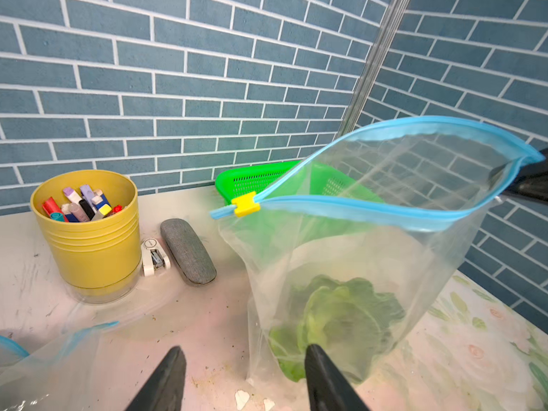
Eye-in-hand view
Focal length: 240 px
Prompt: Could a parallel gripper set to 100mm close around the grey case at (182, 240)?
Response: Yes.

